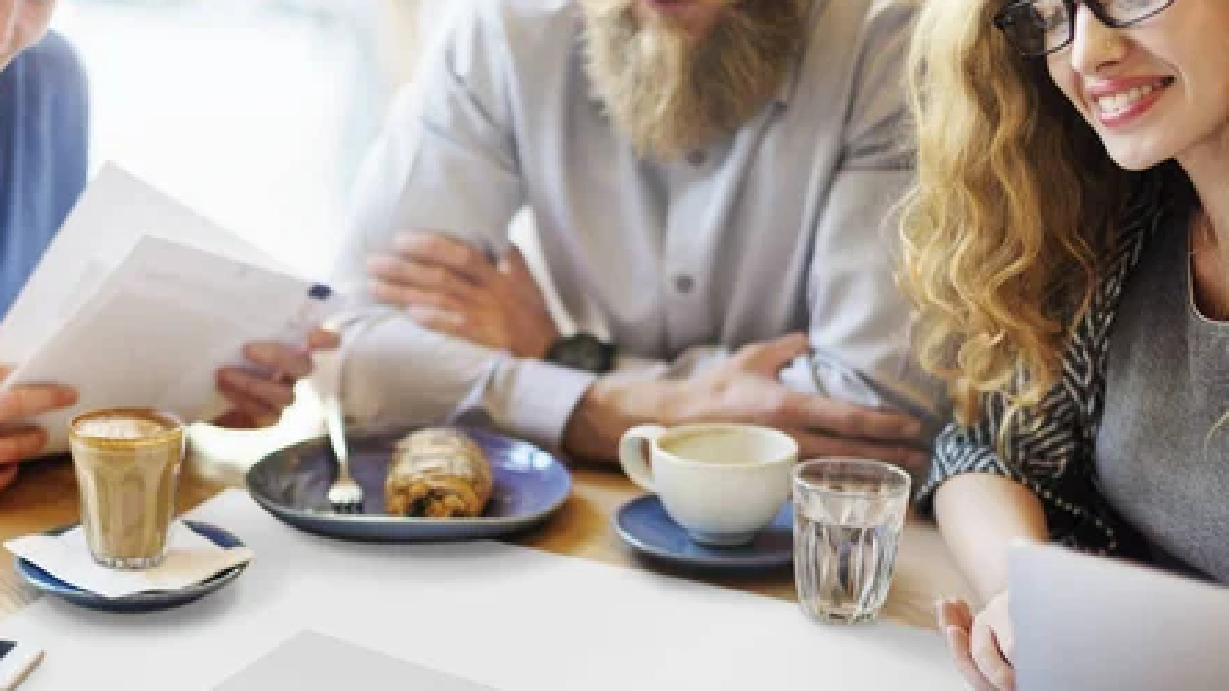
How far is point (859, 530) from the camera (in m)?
1.38
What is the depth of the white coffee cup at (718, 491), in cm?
149.8
